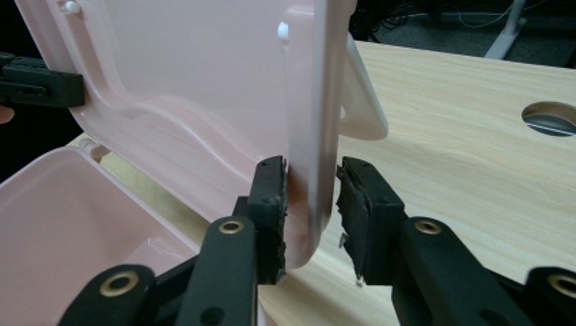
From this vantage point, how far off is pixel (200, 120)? 0.170 meters
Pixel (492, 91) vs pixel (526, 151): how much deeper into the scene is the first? 0.058 meters
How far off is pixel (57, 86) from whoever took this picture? 0.187 meters
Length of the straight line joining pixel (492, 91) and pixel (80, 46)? 0.380 meters
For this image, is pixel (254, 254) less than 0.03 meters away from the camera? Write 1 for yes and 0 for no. 0
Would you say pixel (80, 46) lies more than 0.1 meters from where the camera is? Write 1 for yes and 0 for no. 1
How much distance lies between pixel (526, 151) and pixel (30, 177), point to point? 0.400 meters
